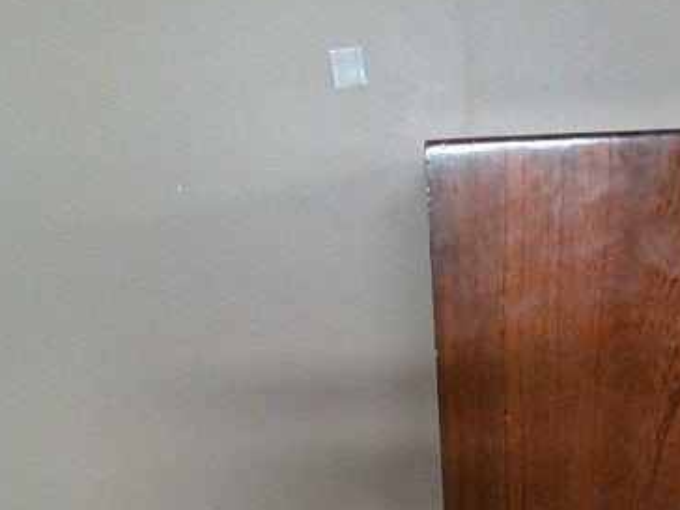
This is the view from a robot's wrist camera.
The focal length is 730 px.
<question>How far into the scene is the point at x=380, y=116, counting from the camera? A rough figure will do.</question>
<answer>23in</answer>
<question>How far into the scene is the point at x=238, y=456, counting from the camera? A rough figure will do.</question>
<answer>24in</answer>
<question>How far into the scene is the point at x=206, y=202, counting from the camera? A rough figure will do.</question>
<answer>24in</answer>
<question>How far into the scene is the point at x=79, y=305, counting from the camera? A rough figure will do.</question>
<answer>25in</answer>
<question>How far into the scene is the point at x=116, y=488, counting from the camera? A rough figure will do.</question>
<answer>25in</answer>
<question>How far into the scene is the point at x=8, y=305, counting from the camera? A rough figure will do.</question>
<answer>25in</answer>
